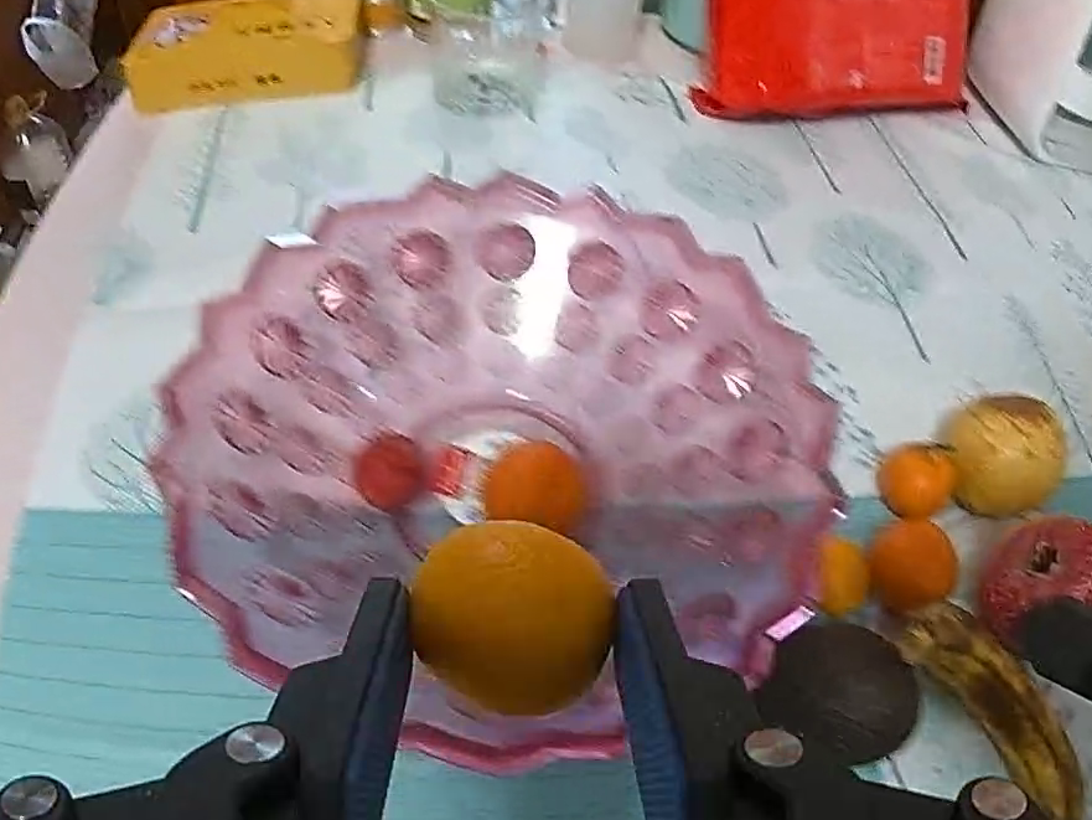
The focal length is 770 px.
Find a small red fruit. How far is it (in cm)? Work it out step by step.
Position in the image: (391, 470)
Opposite edges: (363, 444), (418, 499)
Span in pixels = sqrt((418 - 363)^2 + (499 - 444)^2) = 78 px
Physical span ≈ 3.3 cm
Distance = focal length * physical span / span in pixels = 770 * 3.3 / 78 = 32.6 cm
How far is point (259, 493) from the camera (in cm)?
30.3
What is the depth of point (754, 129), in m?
0.541
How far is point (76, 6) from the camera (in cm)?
141.4
